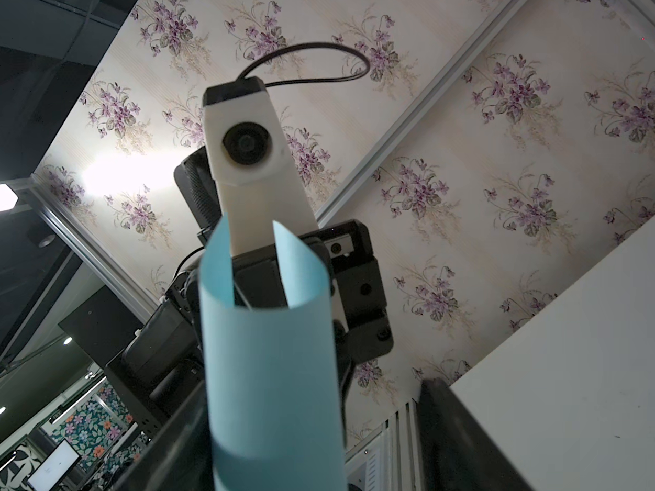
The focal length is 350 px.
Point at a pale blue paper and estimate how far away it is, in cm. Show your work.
Position in the image: (257, 486)
Edge pixels: (205, 372), (336, 361)
Span in pixels = sqrt((336 - 205)^2 + (372 - 361)^2) = 131 px
Physical span ≈ 2.8 cm
Depth = focal length * physical span / span in pixels = 350 * 2.8 / 131 = 7.5 cm
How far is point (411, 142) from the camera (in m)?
0.67
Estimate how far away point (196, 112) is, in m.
0.73
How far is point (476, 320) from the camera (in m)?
0.69
